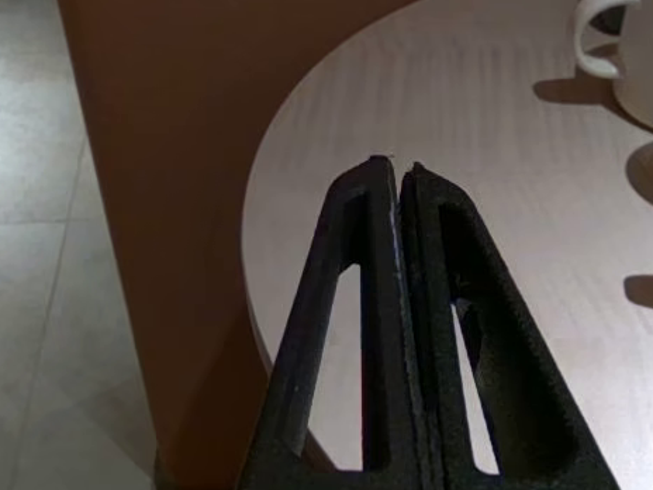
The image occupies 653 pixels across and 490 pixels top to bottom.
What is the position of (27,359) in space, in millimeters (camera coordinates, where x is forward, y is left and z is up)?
(1288, 423, -162)

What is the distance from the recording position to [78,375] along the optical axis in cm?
127.2

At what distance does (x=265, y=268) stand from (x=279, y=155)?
0.091 metres

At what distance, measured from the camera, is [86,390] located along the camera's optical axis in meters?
1.252

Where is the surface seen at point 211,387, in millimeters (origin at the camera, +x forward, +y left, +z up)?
(990, 125, -154)

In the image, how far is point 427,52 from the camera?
587 millimetres

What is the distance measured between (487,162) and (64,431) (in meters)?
0.871

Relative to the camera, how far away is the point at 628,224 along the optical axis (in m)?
0.467

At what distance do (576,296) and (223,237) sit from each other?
47.1 centimetres

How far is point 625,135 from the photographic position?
526mm

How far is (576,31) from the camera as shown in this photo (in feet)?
1.669

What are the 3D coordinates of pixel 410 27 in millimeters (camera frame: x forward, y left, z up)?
(609, -55, 144)

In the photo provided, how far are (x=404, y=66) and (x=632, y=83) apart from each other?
13.6cm

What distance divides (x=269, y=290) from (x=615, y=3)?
0.252 m

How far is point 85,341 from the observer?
1316 millimetres

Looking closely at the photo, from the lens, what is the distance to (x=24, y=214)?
1.517 m

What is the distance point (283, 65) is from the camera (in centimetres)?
72.8

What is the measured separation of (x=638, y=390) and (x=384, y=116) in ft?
0.727
